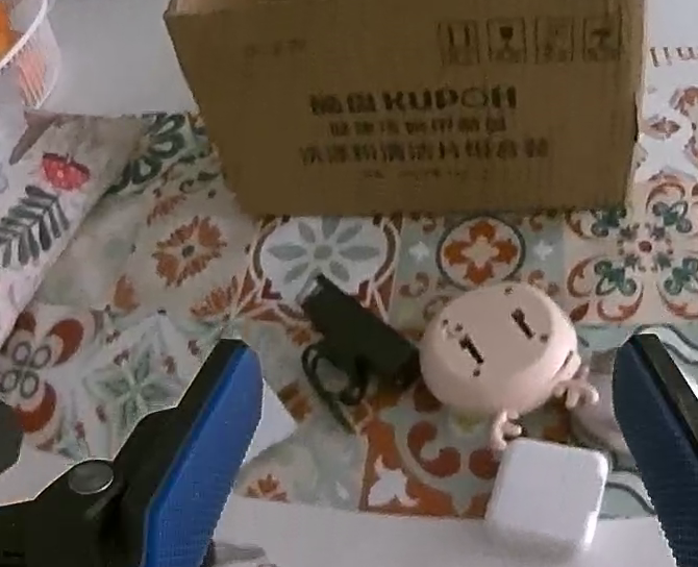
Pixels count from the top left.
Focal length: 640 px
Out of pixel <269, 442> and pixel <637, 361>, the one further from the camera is pixel <269, 442>.
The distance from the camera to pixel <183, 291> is 384 millimeters.
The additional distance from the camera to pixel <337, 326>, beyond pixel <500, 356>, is 43 millimeters.
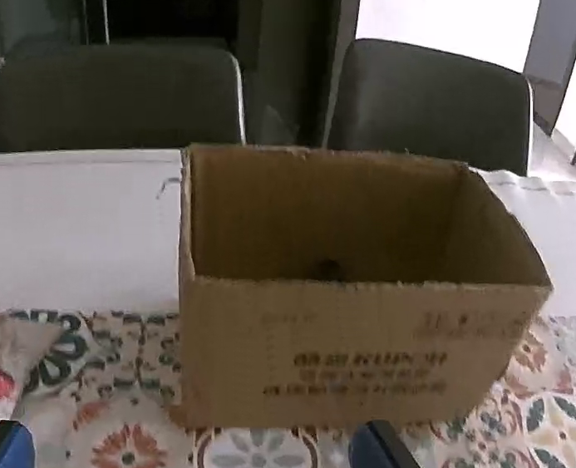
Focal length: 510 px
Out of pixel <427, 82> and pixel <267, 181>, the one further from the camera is pixel <427, 82>.
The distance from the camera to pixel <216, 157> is 369 millimeters.
